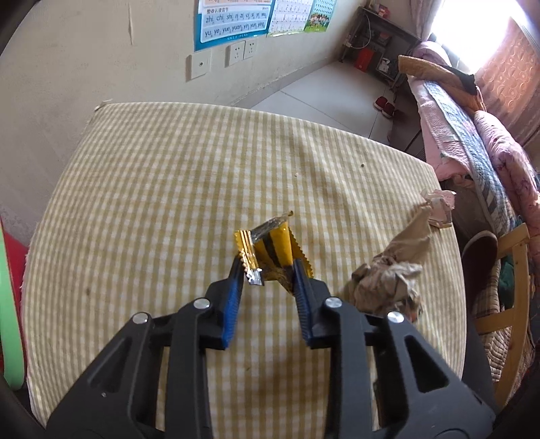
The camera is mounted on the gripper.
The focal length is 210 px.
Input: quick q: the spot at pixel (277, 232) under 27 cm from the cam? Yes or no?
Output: yes
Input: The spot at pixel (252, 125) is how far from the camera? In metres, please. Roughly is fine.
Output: 0.23 m
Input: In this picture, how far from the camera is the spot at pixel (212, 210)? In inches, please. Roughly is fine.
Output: 7 in
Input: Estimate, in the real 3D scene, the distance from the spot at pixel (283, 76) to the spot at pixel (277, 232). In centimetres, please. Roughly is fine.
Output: 121 cm
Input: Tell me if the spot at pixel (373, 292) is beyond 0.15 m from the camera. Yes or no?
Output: no
